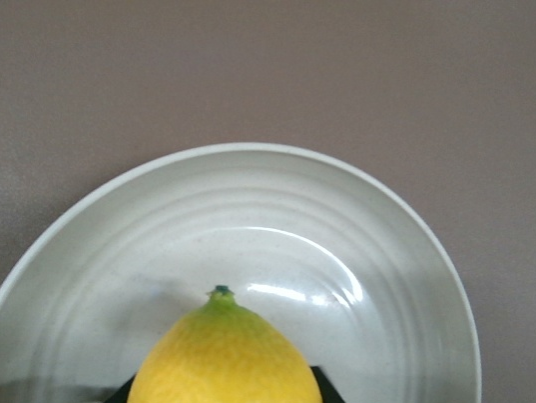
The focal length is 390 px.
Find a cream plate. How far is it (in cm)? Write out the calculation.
Pixel: (317, 249)
Edges: (0, 288), (462, 288)
Size in pixels = 462 − 0 = 462 px
Physical size ≈ 17.5 cm
Distance = focal length × physical size / size in pixels = 390 × 17.5 / 462 = 14.8 cm
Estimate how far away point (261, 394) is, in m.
0.099
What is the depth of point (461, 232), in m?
0.199
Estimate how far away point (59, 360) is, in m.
0.133
